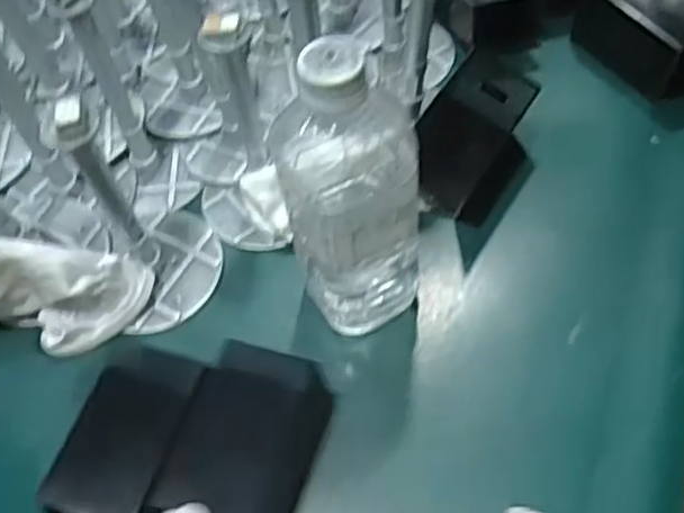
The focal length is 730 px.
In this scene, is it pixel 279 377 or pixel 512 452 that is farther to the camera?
pixel 512 452

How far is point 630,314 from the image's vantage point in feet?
1.48

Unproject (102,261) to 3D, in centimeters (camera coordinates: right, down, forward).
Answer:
(-15.2, 0.3, 46.8)

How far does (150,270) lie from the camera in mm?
477

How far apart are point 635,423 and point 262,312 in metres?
0.23

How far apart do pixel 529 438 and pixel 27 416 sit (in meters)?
0.30

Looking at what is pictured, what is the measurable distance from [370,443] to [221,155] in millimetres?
245

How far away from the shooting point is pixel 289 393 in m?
0.37

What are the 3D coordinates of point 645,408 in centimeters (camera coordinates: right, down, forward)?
(17.3, 8.7, 41.6)

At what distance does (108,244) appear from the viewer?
0.51 meters

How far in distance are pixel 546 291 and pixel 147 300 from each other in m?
0.26

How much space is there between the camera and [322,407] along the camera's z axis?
0.41 meters

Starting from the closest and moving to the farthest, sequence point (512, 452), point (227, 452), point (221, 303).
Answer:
1. point (227, 452)
2. point (512, 452)
3. point (221, 303)

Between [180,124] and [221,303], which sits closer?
[221,303]

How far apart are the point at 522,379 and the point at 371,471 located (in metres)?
0.11

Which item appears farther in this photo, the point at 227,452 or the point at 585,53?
the point at 585,53

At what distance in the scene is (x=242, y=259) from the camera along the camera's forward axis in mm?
498

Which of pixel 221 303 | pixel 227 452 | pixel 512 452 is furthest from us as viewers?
pixel 221 303

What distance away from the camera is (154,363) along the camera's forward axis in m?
0.40

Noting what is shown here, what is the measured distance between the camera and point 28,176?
0.56 metres

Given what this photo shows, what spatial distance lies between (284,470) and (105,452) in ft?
0.30

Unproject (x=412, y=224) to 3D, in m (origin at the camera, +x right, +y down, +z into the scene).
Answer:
(0.038, -0.017, 0.394)

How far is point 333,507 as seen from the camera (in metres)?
0.41
